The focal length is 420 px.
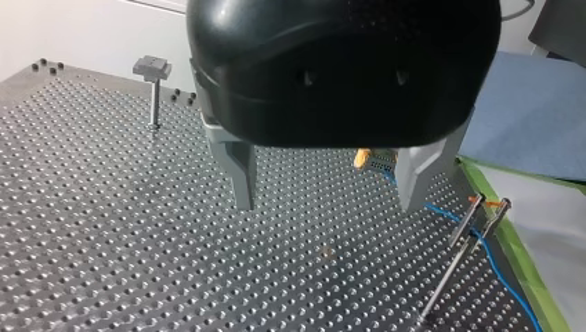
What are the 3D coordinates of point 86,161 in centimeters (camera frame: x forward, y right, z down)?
(55.8, -28.0, -2.4)

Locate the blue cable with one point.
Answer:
[433, 208]

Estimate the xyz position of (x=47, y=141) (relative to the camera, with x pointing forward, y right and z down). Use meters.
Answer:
(0.572, -0.339, -0.051)

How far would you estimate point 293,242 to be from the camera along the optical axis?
51.9 centimetres

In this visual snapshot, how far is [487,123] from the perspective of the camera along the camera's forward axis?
3.095ft

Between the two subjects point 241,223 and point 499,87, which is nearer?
point 241,223

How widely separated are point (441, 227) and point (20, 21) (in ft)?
4.12

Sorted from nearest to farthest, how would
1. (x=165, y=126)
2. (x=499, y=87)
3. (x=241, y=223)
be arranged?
(x=241, y=223)
(x=165, y=126)
(x=499, y=87)

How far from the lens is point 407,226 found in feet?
2.00

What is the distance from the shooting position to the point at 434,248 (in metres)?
0.58

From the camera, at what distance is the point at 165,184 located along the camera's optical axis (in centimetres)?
55.5

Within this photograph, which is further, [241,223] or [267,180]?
[267,180]

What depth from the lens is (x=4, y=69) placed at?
4.164 ft

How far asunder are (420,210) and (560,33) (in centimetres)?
97.2

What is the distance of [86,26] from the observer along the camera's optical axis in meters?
1.19

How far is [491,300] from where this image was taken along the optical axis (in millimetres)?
517

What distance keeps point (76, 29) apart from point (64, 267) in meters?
1.01

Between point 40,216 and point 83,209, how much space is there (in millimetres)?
42
